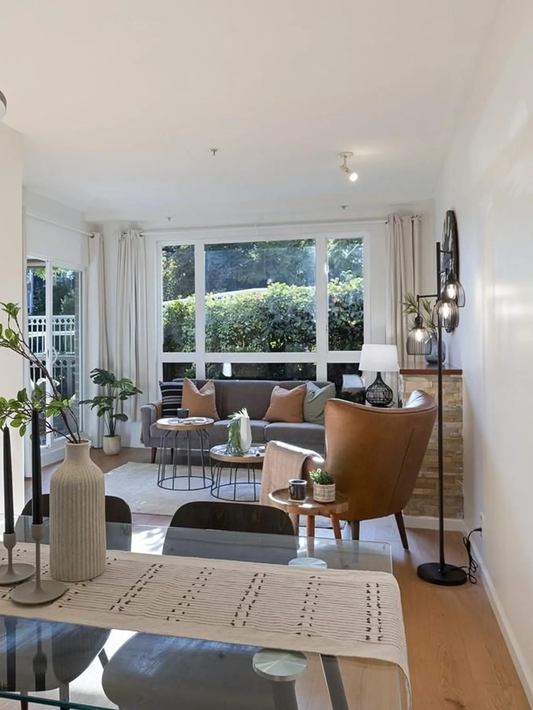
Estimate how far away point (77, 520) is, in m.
1.354
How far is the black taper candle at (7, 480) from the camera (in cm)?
131.4
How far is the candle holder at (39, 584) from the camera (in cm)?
130.4
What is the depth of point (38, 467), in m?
1.363
